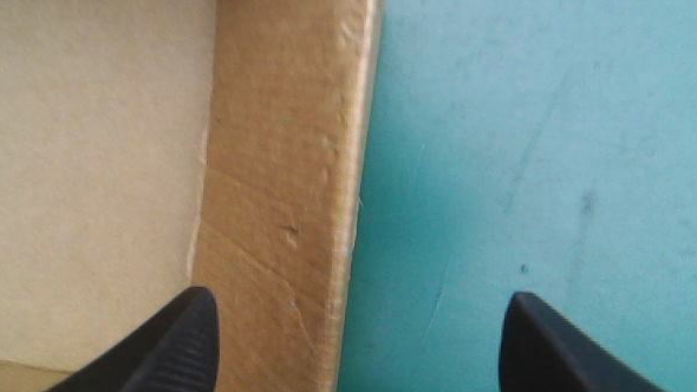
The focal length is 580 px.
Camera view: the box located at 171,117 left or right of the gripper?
Left.

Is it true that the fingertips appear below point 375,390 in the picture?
No.

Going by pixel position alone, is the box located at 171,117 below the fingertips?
No.

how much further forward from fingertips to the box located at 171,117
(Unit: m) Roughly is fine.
0.14 metres.

